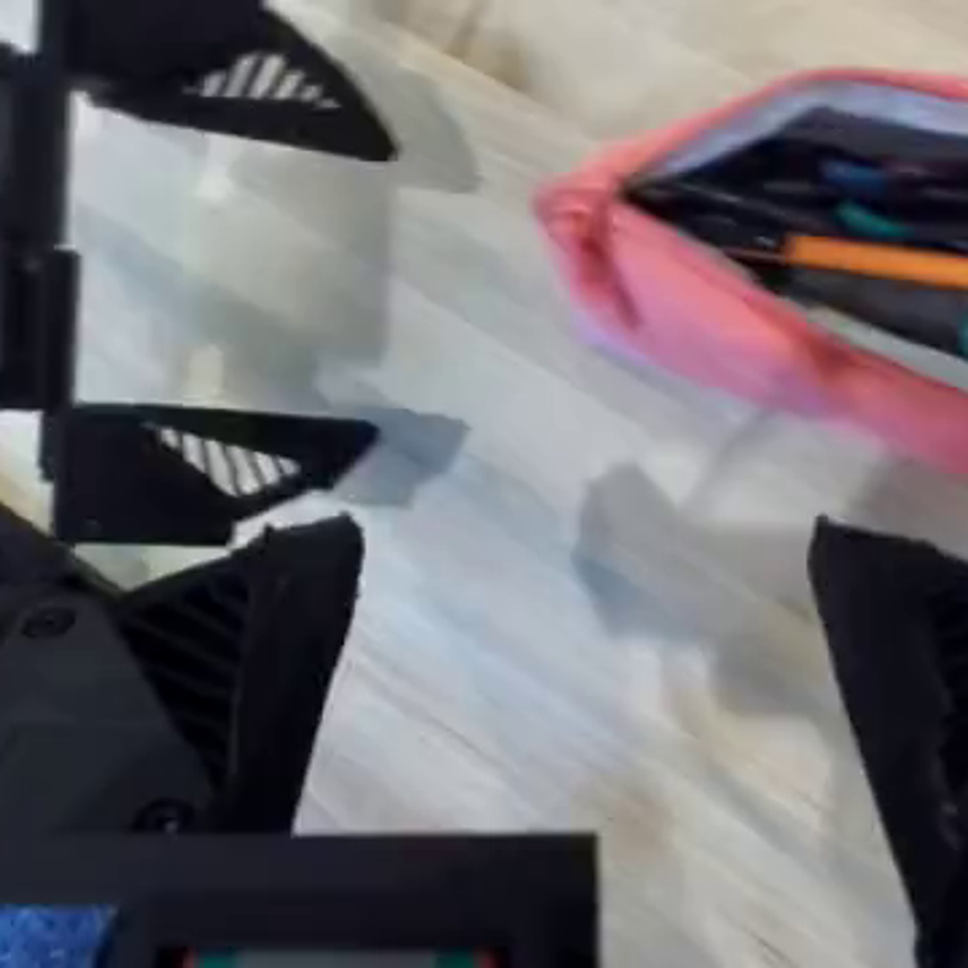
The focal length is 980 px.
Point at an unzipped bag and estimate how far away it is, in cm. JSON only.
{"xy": [840, 377], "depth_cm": 30.2}
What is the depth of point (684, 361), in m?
0.351
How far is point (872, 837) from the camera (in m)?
0.385
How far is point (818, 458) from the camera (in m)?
0.379
